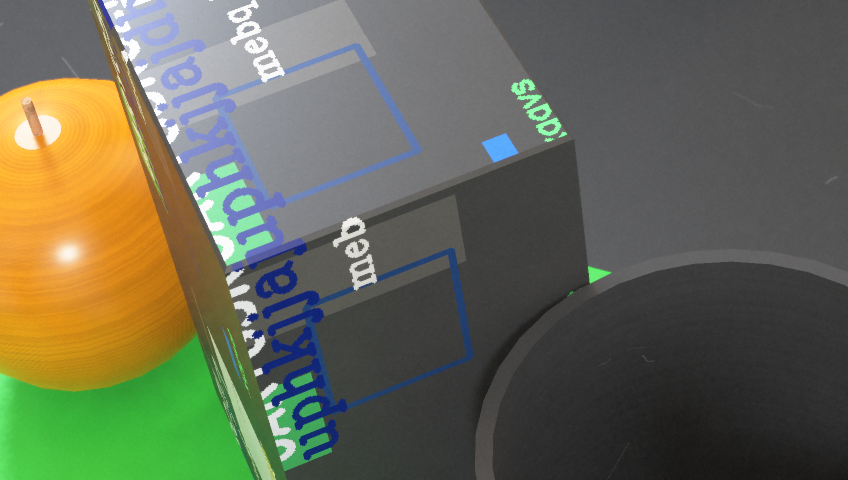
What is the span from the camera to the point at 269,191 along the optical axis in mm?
356

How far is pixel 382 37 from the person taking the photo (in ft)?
1.24

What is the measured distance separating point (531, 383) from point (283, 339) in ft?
0.15

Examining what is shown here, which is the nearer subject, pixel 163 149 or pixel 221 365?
pixel 163 149

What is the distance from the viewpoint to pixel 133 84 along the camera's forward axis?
1.268 ft

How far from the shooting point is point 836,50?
63.67 inches

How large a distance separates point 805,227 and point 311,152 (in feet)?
3.87

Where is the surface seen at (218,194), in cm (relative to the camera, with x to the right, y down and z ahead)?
(-3.4, -0.8, 35.7)

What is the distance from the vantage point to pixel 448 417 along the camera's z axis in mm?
395

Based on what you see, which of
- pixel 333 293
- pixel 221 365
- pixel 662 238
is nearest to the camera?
pixel 333 293

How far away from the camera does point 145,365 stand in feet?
1.65

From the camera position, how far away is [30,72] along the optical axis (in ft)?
5.63

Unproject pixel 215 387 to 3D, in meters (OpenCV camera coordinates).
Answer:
(-0.050, 0.035, 0.512)

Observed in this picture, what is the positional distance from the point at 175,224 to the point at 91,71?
1311 millimetres

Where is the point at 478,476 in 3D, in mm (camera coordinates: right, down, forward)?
(9, 40, 357)

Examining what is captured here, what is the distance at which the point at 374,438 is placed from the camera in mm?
391

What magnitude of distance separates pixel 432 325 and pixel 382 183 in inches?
1.31

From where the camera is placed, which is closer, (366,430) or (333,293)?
(333,293)

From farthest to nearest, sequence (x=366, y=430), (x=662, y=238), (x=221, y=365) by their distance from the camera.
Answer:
(x=662, y=238) > (x=221, y=365) > (x=366, y=430)

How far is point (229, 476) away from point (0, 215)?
3.24 inches

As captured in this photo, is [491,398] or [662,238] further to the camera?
[662,238]

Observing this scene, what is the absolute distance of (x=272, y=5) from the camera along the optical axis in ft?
1.27

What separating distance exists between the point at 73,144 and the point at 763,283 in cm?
17.6
